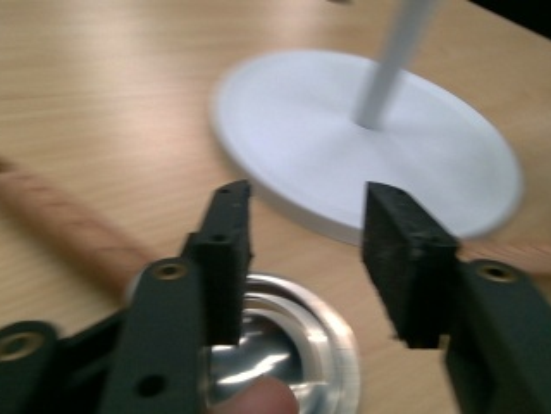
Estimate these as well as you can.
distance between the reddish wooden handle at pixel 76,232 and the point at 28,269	1 inch.
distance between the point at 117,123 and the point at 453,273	8 inches.
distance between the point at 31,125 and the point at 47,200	3 inches.
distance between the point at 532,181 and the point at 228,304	10 inches.
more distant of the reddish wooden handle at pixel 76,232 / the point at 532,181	The point at 532,181.
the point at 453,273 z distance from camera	3 inches.
